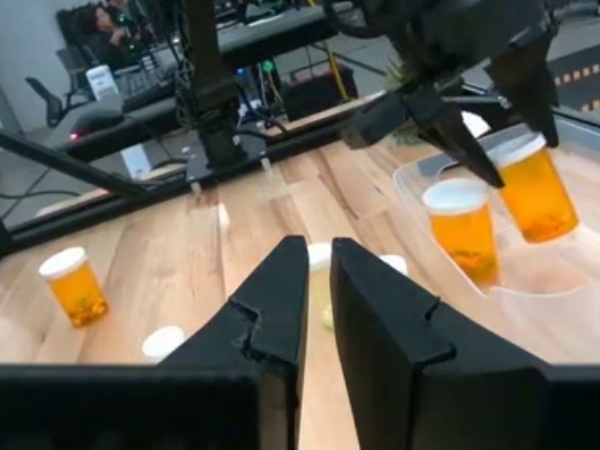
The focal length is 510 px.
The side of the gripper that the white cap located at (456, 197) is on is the right.
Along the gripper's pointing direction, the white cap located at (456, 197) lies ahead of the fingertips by 23.4 centimeters.
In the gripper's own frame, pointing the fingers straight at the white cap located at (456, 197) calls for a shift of 11.6 centimeters to the right and 9.1 centimeters down.
